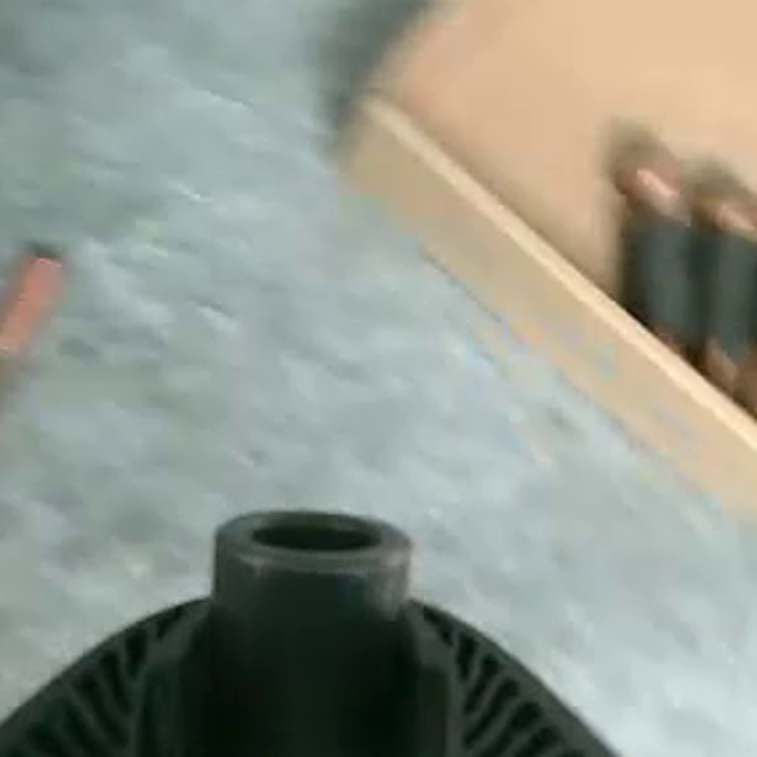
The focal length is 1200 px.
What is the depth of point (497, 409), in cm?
33.6
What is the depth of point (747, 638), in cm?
33.7
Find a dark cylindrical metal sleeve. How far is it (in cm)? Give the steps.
Pixel: (313, 587)
Endpoints: (210, 709), (390, 724)
Size in the image = sqrt((390 - 210)^2 + (724 - 709)^2) = 181 px
Real size: about 1.8 cm
Distance from the camera = focal length * real size / size in the image = 1200 * 1.8 / 181 = 11.9 cm
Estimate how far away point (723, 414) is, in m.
0.294
